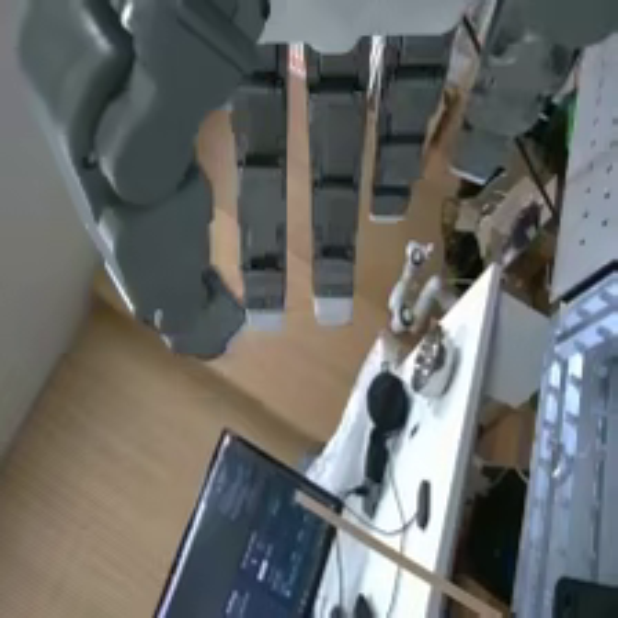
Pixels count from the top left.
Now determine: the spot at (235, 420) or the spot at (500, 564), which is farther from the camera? the spot at (235, 420)
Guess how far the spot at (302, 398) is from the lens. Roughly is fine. approximately 2.4 meters
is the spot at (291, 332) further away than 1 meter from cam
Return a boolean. true
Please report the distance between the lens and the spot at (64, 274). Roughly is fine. approximately 2.4 meters
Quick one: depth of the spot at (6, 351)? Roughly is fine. approximately 2.1 meters
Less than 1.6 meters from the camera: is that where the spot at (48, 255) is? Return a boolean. false
